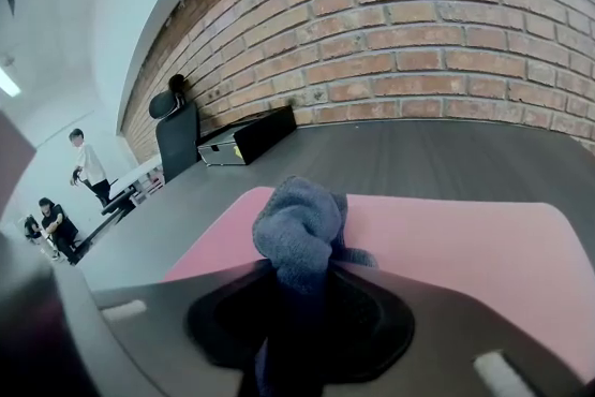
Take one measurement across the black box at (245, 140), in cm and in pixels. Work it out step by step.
Real size ≈ 30.7 cm
Edge pixels: (203, 160), (294, 118)
Size in the image = √((294 - 203)² + (160 - 118)²) = 100 px
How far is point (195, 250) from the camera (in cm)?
17.4
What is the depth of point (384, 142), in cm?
29.2
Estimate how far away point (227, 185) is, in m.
0.31
